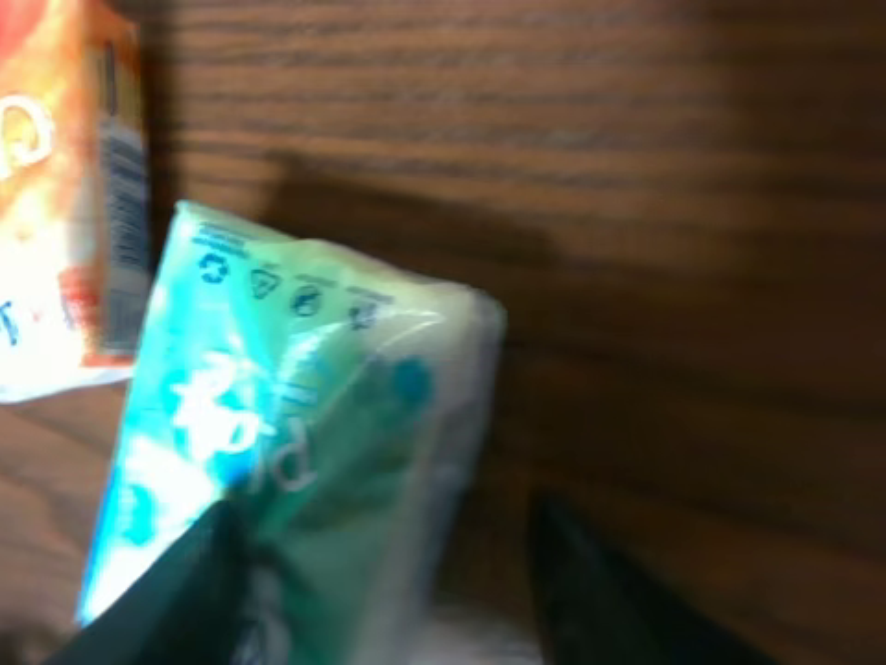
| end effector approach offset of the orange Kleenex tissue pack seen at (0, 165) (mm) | 33 |
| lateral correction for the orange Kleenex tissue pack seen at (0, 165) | left |
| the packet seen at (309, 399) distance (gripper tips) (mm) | 33 |
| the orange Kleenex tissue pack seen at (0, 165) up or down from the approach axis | up |
